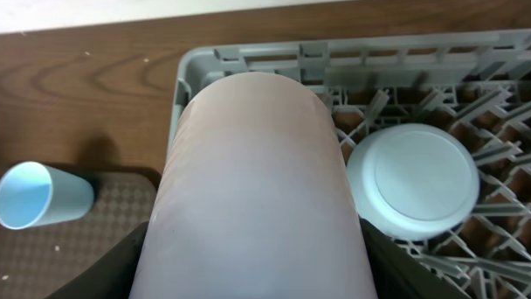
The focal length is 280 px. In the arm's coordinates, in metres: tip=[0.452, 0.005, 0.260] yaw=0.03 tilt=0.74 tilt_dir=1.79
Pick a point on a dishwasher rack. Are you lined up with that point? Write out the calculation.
Dishwasher rack: pixel (506, 51)
Spot straight below the gripper: (257, 245)
Gap right in the picture ≈ 0.220 m
Gap up in the picture ≈ 0.177 m
Picture right, in the arm's axes = (cos(yaw), sin(yaw)) = (cos(0.03), sin(0.03)) = (1.000, 0.030)
Picture up, in the arm's axes = (-sin(yaw), cos(yaw)) = (-0.030, 1.000)
Move = gap right * picture right + gap up * picture up = 0.220 * (1.000, 0.030) + 0.177 * (-0.030, 1.000) = (0.215, 0.184) m
New position = tip + move = (0.452, 0.005) + (0.215, 0.184) = (0.667, 0.189) m
Length of the move = sqrt(0.215^2 + 0.184^2) = 0.283 m
Lined up (within 0.02 m)? 0.283 >= 0.02, so no
